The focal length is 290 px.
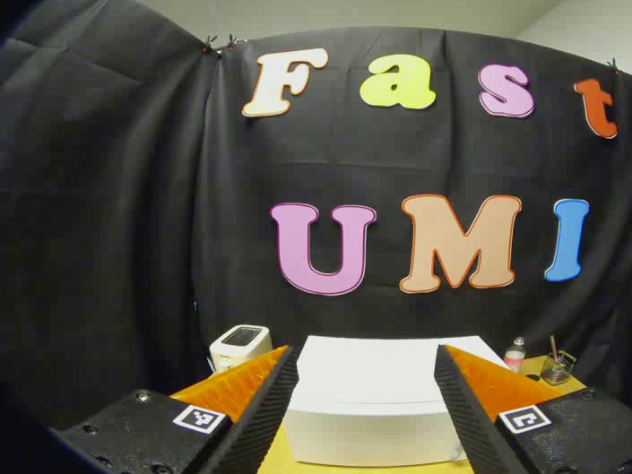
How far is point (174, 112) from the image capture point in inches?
31.51

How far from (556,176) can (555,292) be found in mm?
421

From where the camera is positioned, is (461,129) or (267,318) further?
(267,318)

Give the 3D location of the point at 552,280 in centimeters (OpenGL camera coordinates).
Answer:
(70.3, -16.4, -64.0)

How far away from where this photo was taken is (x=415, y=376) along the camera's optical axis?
1.411 feet

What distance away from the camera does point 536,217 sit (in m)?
0.646

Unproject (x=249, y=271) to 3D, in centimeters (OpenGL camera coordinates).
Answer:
(-21.6, -12.8, -90.2)

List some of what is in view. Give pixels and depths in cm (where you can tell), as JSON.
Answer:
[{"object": "white microwave oven", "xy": [370, 405], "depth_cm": 36.1}, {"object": "glass jar", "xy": [556, 367]}, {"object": "small white appliance", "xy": [238, 345], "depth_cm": 74.3}]

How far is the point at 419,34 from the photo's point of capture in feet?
2.359

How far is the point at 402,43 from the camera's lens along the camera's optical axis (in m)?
0.737

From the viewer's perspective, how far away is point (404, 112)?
738 millimetres

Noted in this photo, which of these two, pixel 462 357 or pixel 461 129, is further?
pixel 461 129

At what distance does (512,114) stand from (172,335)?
133.6 centimetres

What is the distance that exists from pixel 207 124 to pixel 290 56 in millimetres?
413

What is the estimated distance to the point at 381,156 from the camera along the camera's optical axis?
75.1 cm

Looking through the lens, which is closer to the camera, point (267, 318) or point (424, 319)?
point (424, 319)

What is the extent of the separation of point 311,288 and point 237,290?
26.6 centimetres

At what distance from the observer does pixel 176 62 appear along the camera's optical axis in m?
0.741
